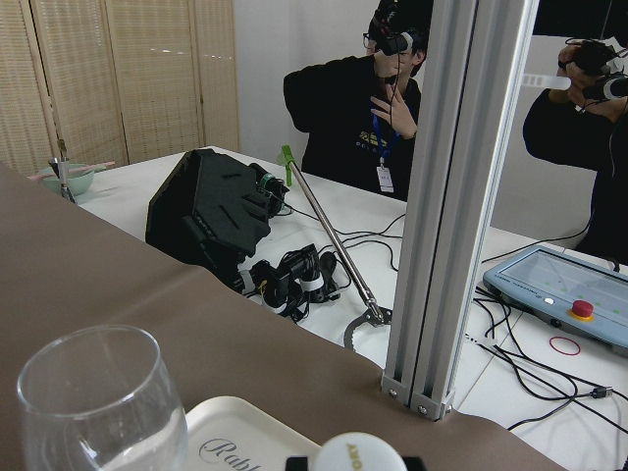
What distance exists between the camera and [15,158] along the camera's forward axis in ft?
5.089

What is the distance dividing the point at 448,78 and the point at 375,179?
3.785 ft

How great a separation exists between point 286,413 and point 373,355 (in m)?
0.248

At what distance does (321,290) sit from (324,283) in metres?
0.026

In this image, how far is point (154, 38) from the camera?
6.456 ft

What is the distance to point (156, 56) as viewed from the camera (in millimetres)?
2001

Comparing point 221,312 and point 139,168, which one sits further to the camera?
point 139,168

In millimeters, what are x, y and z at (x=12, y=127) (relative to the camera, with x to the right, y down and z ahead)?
(-1013, -358, 1512)

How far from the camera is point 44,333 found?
0.537 m

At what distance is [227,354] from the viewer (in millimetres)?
510

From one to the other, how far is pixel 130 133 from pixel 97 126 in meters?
0.207

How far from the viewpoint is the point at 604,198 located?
41.68 inches

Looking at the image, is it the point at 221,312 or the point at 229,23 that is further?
the point at 229,23

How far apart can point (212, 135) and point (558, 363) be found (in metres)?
2.077

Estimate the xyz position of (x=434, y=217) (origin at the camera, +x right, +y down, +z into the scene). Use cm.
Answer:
(9.6, -1.3, 36.4)

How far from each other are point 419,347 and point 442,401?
0.055 metres

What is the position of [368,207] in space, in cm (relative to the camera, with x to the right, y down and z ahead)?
(13.8, -6.9, 117.8)

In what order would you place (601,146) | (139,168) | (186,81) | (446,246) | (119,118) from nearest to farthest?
(446,246)
(601,146)
(139,168)
(119,118)
(186,81)

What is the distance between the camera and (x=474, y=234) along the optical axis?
1.140 feet

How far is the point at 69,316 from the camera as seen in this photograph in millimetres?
567

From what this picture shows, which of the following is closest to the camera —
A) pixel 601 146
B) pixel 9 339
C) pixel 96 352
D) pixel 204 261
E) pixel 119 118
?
pixel 96 352

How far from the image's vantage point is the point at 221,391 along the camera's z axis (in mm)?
462

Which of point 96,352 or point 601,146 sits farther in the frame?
point 601,146
